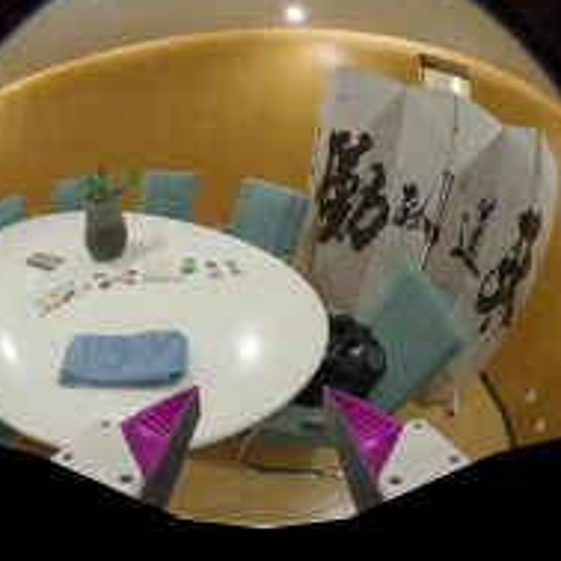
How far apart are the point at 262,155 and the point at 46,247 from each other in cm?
232.4

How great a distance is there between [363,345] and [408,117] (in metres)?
1.36

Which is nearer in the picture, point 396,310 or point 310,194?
point 396,310

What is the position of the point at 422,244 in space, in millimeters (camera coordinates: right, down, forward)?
(823, -212, 1328)

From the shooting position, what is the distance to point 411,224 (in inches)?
54.97

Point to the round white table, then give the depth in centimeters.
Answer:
(230, 342), 68.5 centimeters

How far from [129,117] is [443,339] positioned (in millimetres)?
3611

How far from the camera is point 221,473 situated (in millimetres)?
958

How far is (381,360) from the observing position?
2.738 ft

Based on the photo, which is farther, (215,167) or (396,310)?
(215,167)

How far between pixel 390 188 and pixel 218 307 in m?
1.34

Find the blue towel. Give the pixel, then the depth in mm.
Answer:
[123,357], 537 mm

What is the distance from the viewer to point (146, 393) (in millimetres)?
490

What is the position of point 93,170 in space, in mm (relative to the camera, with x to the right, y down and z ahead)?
(-2408, -1491, 2501)

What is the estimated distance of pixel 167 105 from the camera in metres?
2.36

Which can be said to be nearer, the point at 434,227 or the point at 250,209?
the point at 434,227

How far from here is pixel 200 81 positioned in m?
2.23

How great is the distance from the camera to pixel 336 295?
193.2cm

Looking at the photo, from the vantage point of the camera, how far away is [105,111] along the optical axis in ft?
6.98
